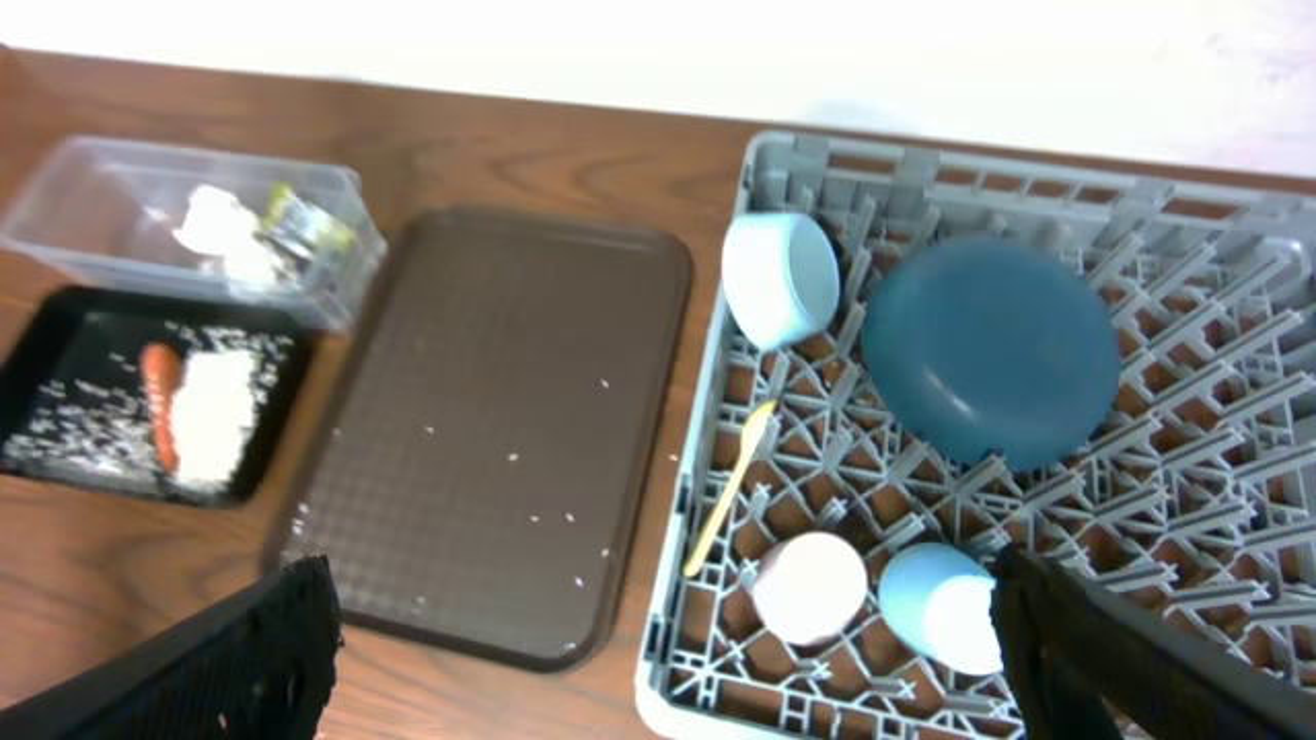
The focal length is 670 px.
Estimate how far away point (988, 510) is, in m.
0.524
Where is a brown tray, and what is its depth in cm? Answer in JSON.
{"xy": [463, 502], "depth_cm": 56.8}
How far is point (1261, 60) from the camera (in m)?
0.563
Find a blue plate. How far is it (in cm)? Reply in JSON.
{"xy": [990, 336], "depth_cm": 49.2}
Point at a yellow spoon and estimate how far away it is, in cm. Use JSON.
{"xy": [755, 424], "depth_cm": 54.1}
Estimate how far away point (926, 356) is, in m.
0.491
